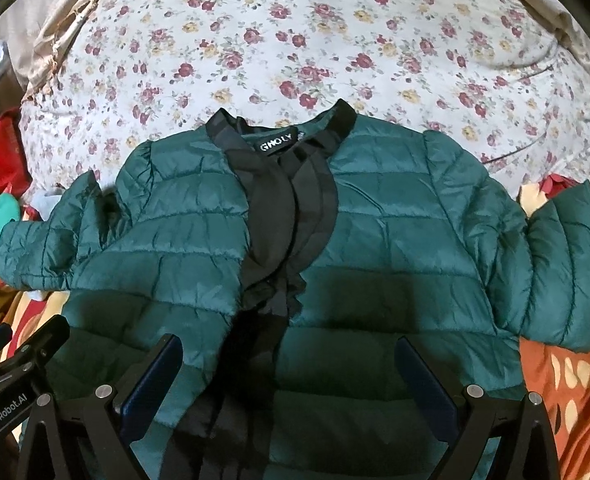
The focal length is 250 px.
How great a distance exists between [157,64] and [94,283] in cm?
34.3

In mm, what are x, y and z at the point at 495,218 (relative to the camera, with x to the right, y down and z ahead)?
(189, -26, 183)

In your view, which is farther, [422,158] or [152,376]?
[422,158]

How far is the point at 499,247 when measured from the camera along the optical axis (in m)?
0.161

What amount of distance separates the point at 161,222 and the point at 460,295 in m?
0.296

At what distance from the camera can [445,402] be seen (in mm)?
58

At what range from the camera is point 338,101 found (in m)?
0.271

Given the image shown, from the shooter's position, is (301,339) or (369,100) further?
(369,100)

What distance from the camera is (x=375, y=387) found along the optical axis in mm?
128

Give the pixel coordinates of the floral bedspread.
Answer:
(303, 44)

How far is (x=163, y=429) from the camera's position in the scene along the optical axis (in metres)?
0.112

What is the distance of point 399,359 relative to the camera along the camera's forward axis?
9.6 centimetres

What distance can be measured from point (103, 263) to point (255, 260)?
6.96 inches

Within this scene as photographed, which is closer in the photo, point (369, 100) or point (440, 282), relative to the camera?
point (440, 282)

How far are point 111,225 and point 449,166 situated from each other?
0.391 metres

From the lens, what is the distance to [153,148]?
0.280 m

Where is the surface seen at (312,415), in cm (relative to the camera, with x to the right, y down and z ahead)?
(1.1, 9.9, 11.8)

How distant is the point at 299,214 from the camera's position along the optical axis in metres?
0.217
